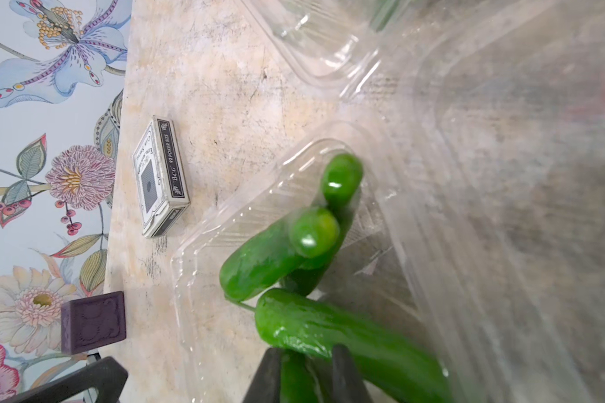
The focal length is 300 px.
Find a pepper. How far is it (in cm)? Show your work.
Location: (299, 325)
Edges: (257, 304), (449, 391)
Apparent size = sqrt((449 - 257)^2 + (391 - 304)^2) = 211 px
Physical size: about 7.2 cm
Depth = focal length * physical size / apparent size = 300 * 7.2 / 211 = 10.2 cm
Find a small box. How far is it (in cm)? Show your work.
Location: (158, 167)
Edges: (153, 117), (167, 228)
Apparent size = sqrt((167 - 153)^2 + (228 - 117)^2) = 112 px
Physical size: about 9.6 cm
Depth = focal length * physical size / apparent size = 300 * 9.6 / 112 = 25.7 cm
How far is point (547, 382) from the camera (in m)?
0.095
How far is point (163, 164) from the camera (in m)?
0.255
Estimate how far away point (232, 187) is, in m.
0.216
